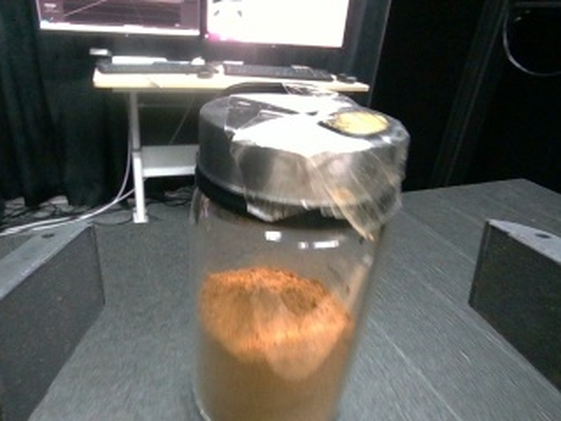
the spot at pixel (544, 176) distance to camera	1.14 m
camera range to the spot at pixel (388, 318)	0.23 m
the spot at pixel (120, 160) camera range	1.81 m
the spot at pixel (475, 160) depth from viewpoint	1.33 m
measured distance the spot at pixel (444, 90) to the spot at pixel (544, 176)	0.40 m
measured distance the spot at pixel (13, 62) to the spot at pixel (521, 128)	2.00 m
